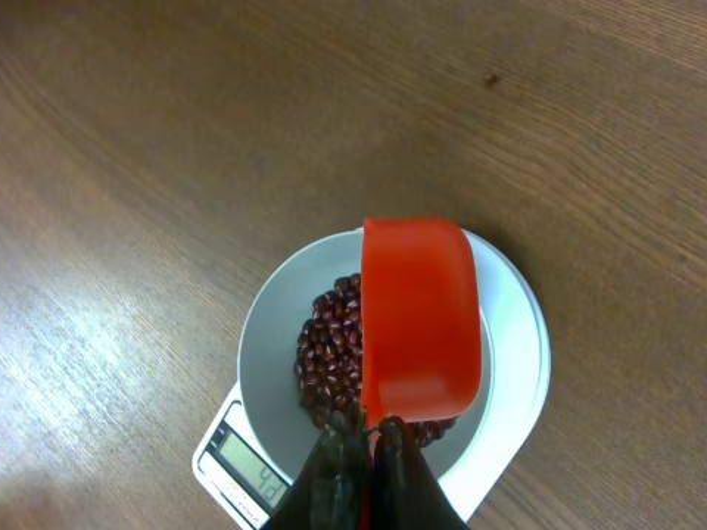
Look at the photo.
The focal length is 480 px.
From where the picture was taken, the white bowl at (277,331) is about 251 mm away.
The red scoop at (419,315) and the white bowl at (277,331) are 151 mm apart.
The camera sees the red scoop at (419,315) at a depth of 112 mm.
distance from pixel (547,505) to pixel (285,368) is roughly 158 mm
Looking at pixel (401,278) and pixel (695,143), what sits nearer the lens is pixel (401,278).
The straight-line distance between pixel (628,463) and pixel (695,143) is 179 mm.
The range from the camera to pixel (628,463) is 240 mm.
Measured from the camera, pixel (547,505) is 249 mm away.
